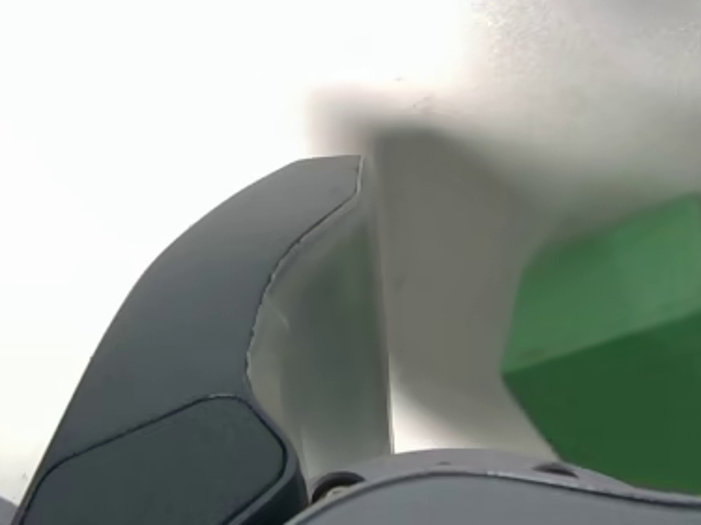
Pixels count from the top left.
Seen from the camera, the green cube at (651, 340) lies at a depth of 122 millimeters.
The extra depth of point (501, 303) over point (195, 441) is 104 millimeters.
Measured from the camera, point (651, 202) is 150 millimeters away.
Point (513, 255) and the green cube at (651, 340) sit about 50 millimeters from each other.
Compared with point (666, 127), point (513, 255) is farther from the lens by 27 millimeters.
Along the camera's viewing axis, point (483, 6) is 139 millimeters out.
